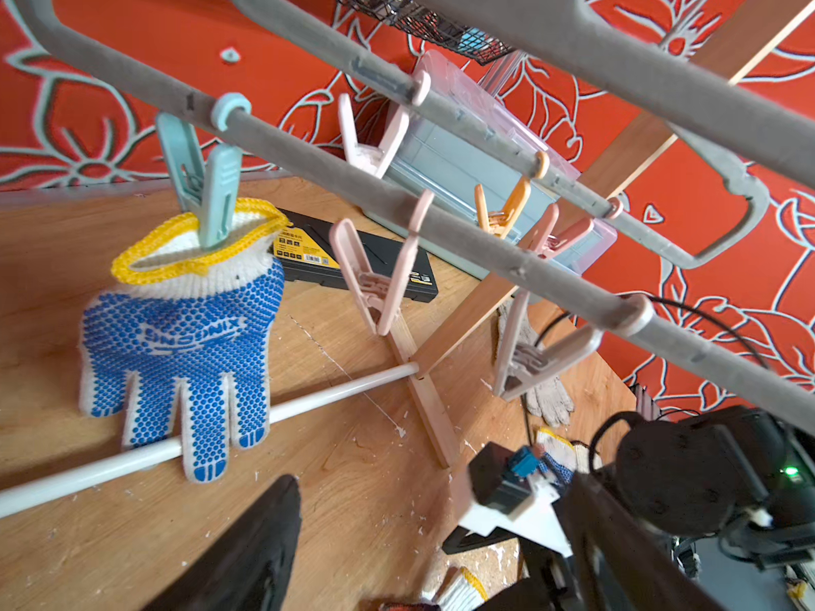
Hit the teal clip near (206, 187) sideways toward the farthest side edge of the frame. Which way is that, left or right? right
After flipping this image so top swaps with bottom, is the blue-dotted glove near (175, 334) on the left or right? left
